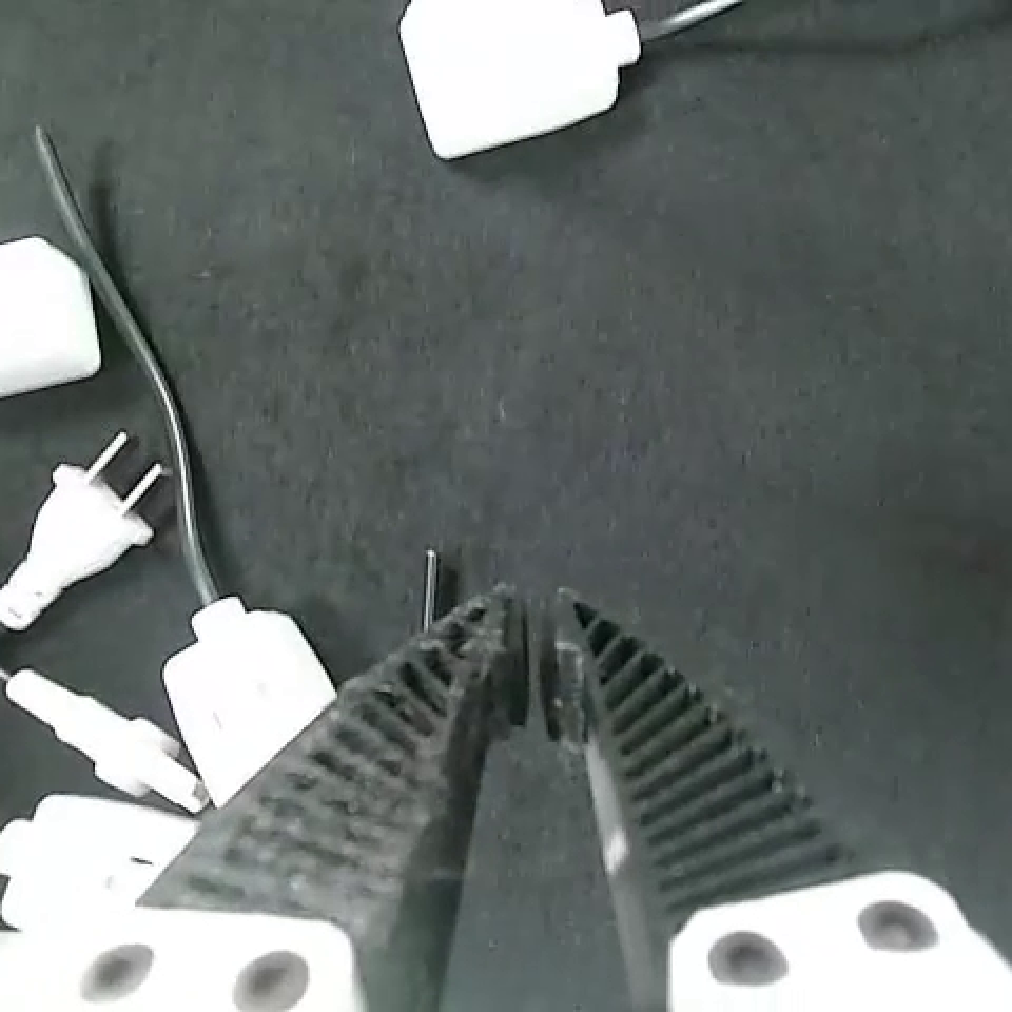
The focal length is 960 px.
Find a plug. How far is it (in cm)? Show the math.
Position in the image: (70, 528)
Edges: (46, 497), (100, 573)
Size in the image = sqrt((100 - 46)**2 + (573 - 497)**2) = 93 px
Physical size ~ 2.2 cm
Depth = focal length * physical size / size in the image = 960 * 2.2 / 93 = 22.7 cm
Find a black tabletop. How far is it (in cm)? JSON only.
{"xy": [945, 422], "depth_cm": 23.1}
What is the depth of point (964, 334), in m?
0.234
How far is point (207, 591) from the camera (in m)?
0.229
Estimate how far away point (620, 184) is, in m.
0.245
